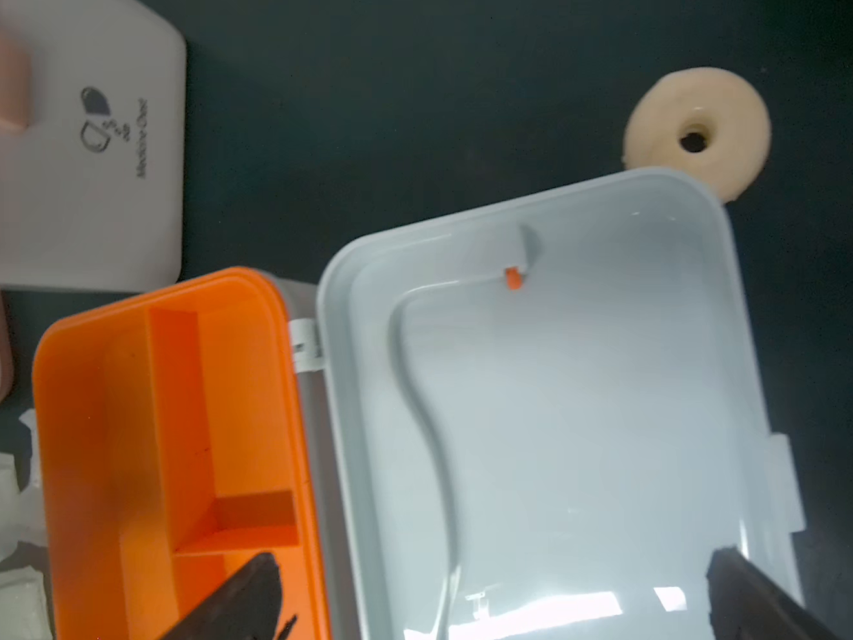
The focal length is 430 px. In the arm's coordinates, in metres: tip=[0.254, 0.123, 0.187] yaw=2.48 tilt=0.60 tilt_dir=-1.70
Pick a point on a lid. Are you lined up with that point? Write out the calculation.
Lid: at (559, 446)
Where the gripper would land if lowered vertically: (557, 474)
Offset right in the image ~ 0.001 m
Offset up in the image ~ 0.011 m
Image right, in the arm's axes = (cos(yaw), sin(yaw)) = (cos(2.48), sin(2.48)) = (-0.789, 0.614)
Image up, in the arm's axes = (-sin(yaw), cos(yaw)) = (-0.614, -0.789)
Move = offset right * image right + offset up * image up = 0.001 * (-0.789, 0.614) + 0.011 * (-0.614, -0.789) = (-0.008, -0.008) m
Target = tip + move = (0.254, 0.123) + (-0.008, -0.008) = (0.246, 0.115) m
Distance to move = sqrt((-0.008)**2 + (-0.008)**2) = 0.011 m
Lined up (within 0.02 m)? 0.011 < 0.02, so yes
